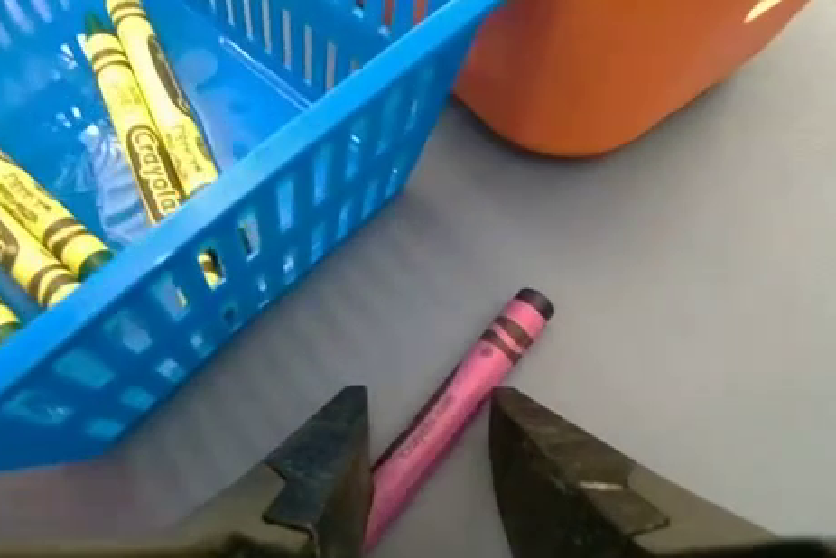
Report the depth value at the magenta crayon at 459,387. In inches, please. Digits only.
4.0

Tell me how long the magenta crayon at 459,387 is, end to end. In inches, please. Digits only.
1.9

